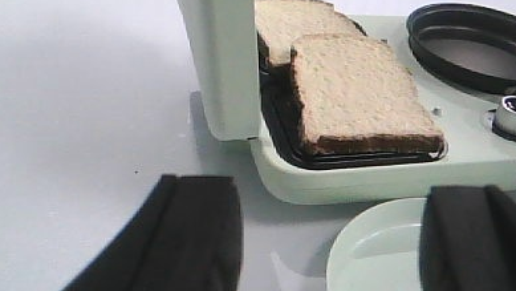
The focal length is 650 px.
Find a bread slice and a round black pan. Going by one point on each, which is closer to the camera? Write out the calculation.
Bread slice: at (356, 93), depth ≈ 50.7 cm
Round black pan: at (486, 49), depth ≈ 68.2 cm
Compare the depths: 50.7 < 68.2
Answer: bread slice
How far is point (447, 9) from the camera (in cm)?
70.3
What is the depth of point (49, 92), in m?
0.585
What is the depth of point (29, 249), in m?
0.428
